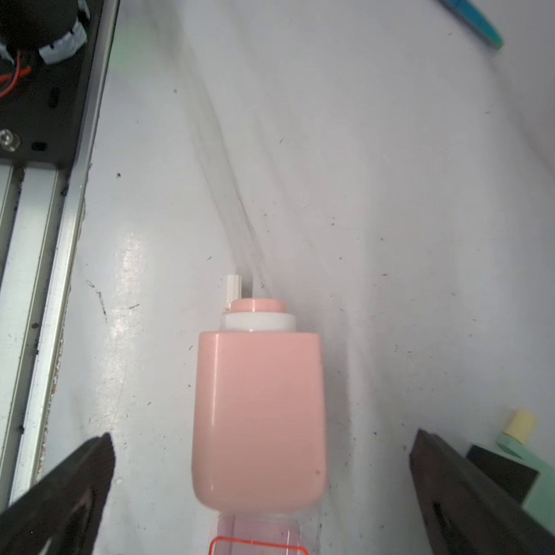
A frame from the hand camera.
Prompt: From this vantage point, how far off is the pink pencil sharpener at pixel <259, 409>?
Response: 12 centimetres

Prompt: Can the hand, opened 6.5 centimetres, get around the pink pencil sharpener at pixel <259, 409>?
Response: Yes

